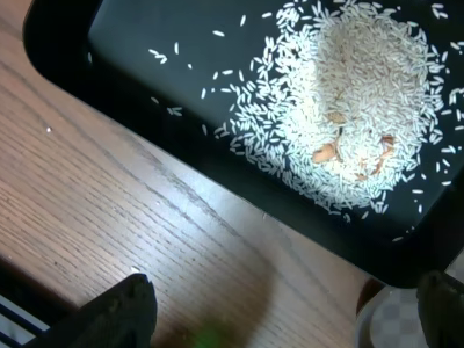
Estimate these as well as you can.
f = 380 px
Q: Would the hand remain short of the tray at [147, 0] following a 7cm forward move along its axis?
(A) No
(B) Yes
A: B
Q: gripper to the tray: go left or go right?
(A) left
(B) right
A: A
